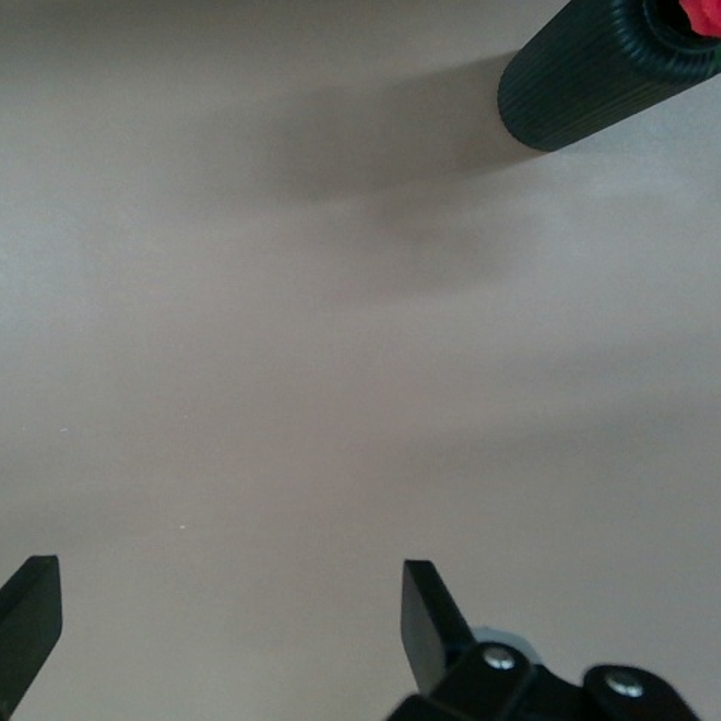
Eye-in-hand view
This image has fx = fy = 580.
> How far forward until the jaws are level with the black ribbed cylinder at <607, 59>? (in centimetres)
23.2 cm.
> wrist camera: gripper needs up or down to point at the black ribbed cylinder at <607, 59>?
Up.
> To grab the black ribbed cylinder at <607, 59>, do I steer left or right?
Right.
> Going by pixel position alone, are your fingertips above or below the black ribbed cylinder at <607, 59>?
Below.
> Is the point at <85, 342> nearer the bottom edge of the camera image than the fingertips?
No.
